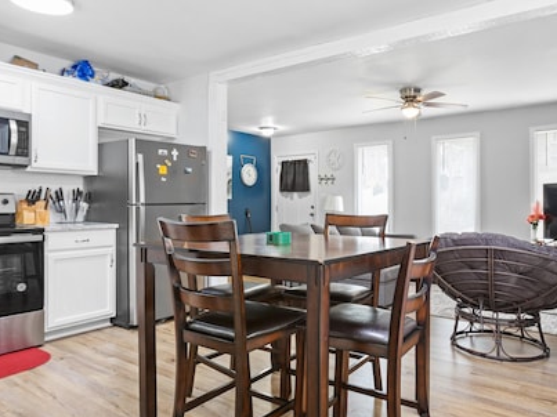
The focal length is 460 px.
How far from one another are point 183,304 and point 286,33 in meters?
2.53

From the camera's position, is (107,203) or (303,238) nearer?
(303,238)

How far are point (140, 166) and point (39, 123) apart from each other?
32.8 inches

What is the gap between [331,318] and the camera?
5.92 feet

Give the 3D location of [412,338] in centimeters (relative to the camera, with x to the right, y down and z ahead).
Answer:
(52, 50, 173)

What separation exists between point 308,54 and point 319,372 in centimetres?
301

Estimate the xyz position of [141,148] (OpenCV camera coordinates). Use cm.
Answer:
(-118, -51, 398)

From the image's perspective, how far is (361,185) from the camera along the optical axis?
8003 mm

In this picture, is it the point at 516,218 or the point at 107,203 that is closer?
the point at 107,203

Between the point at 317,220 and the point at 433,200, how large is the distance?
2.21 m

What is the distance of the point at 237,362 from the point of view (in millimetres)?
1587

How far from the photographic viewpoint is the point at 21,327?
335 centimetres

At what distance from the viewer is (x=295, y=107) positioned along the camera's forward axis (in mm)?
6352

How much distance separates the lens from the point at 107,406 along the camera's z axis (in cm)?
242

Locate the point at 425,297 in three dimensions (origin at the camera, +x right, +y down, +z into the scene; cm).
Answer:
(56, 34, 174)

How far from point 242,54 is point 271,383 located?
277 centimetres

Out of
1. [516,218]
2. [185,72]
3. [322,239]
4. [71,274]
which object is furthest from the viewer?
[516,218]

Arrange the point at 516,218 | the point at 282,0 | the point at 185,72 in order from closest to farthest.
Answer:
the point at 282,0 < the point at 185,72 < the point at 516,218

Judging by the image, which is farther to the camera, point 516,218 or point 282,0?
point 516,218

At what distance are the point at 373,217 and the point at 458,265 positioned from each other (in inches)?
36.5

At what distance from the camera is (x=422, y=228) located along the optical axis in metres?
7.24

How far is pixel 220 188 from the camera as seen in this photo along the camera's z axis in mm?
4634

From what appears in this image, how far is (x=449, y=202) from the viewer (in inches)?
275
